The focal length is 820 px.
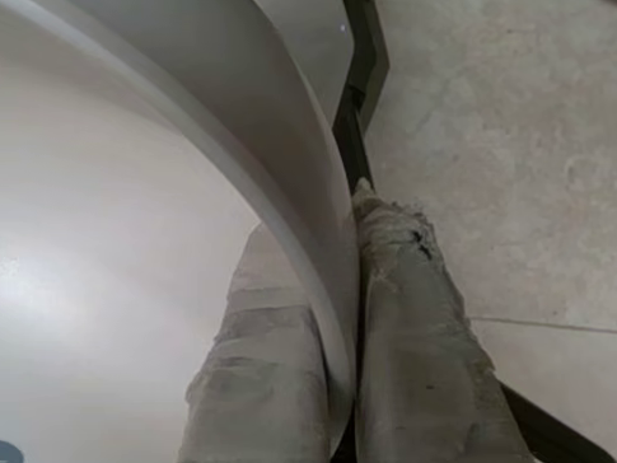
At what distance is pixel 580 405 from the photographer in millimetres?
776

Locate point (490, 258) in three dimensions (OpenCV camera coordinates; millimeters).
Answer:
(161, 26, 747)

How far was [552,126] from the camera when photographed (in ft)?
2.27

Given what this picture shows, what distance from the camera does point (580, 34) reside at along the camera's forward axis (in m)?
0.66

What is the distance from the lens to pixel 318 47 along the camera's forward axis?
0.47 m

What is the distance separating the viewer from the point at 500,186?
0.72 metres

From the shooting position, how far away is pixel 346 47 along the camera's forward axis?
1.552 ft

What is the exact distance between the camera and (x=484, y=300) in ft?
2.50

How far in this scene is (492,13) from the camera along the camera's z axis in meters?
0.67

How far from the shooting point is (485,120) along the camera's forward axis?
0.70 metres
